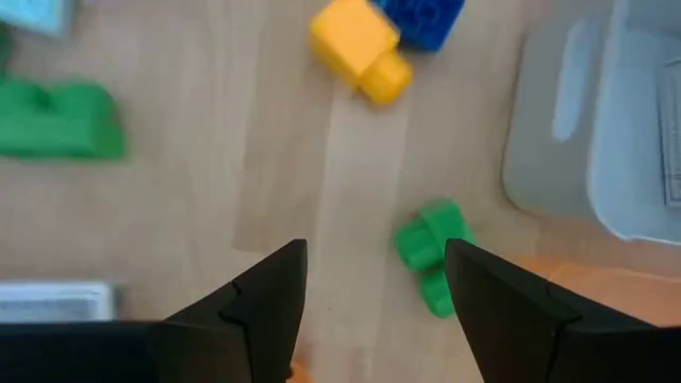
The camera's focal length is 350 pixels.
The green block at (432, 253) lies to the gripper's right.
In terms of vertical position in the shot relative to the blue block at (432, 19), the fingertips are further down.
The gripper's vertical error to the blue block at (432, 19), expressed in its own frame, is 7.9 cm up.
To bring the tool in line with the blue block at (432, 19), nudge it right.
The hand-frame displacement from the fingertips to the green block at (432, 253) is 3.8 cm to the right, 3.9 cm down and 6.6 cm forward.
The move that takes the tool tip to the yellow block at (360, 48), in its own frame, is 0.2 cm to the left, 6.4 cm up and 9.3 cm forward.
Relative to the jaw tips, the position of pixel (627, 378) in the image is lower.
